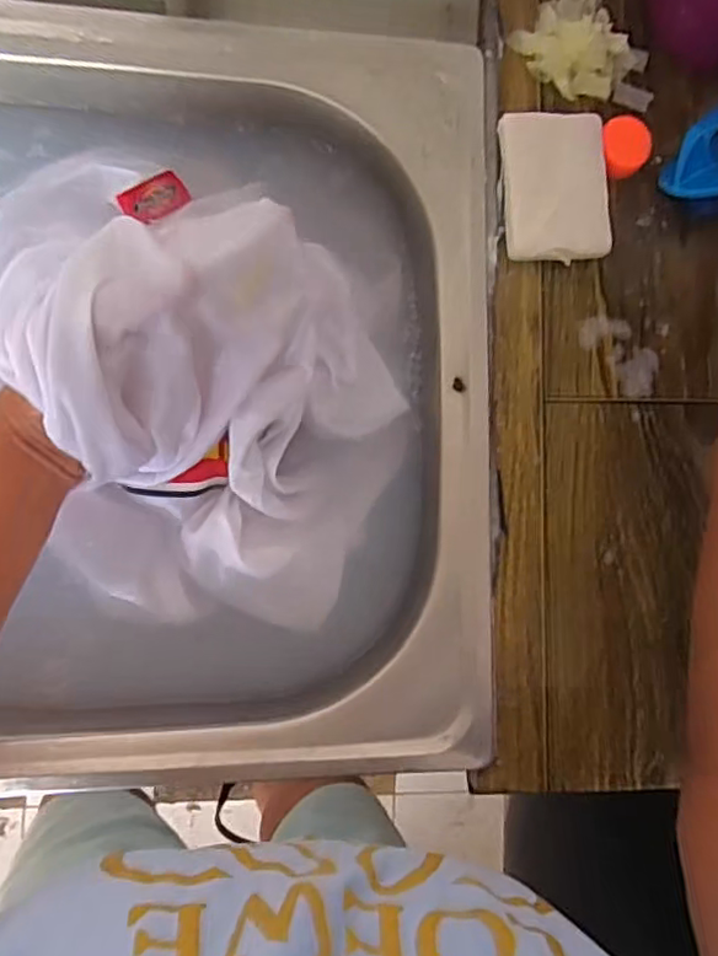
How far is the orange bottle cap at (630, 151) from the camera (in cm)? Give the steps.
Opposite edges: (625, 114), (625, 178)
Actual size ≈ 3.7 cm
Size in the image = 178 - 114 = 64 px
Focal length ≈ 700 px
Distance from the camera = focal length × actual size / size in the image = 700 × 3.7 / 64 = 40.5 cm
